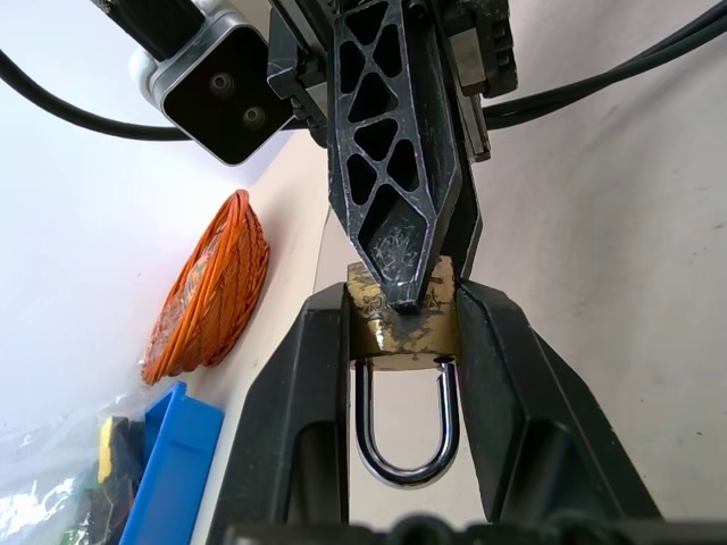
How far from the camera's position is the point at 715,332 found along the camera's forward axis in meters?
0.132

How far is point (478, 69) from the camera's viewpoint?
0.121m

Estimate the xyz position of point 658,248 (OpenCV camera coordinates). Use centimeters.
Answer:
(10.5, -1.0, 15.8)

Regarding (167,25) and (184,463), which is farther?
(184,463)

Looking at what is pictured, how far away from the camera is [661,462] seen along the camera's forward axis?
12.8cm

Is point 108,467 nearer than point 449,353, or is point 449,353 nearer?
point 449,353

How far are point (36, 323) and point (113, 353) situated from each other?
0.106 meters

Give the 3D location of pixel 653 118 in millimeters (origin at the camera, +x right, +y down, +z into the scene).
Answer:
(121, -65, 183)

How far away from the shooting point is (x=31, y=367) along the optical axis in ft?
1.923

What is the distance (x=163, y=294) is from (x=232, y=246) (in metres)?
0.292

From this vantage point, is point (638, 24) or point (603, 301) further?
point (638, 24)

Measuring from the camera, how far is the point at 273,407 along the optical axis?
0.207ft

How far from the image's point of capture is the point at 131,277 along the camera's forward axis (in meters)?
0.702

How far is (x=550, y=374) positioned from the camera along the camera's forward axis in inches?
2.58

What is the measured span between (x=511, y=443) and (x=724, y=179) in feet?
0.472

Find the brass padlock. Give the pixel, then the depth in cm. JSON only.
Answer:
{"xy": [401, 323], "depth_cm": 8.4}

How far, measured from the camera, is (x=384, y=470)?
8.9 centimetres

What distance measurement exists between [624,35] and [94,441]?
583mm
